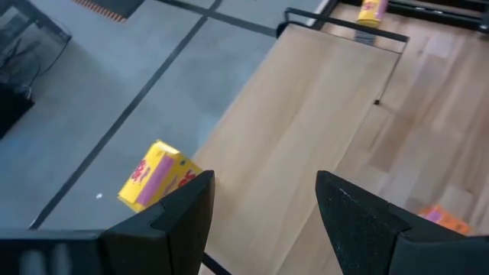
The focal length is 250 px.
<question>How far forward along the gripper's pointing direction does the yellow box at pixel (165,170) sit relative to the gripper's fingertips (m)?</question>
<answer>Roughly 0.131 meters ahead of the tips.</answer>
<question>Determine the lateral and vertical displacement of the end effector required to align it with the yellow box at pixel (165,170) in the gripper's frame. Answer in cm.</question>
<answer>Move 9.4 centimeters to the left and 6.2 centimeters down.</answer>
